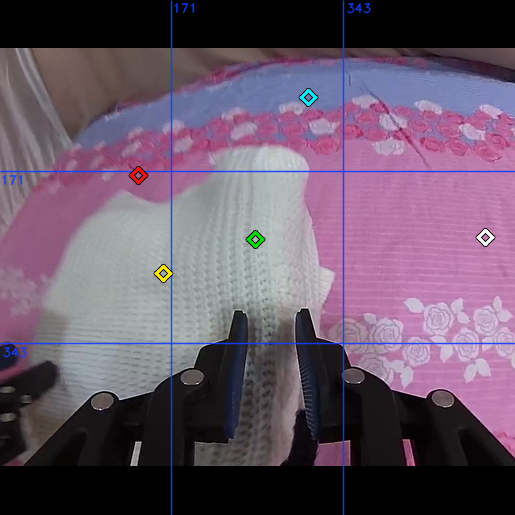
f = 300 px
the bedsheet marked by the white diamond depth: 0.198 m.
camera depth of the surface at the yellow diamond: 0.158 m.
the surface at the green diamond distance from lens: 0.142 m.
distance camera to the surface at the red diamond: 0.377 m.
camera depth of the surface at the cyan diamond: 0.390 m.
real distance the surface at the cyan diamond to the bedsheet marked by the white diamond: 0.316 m.
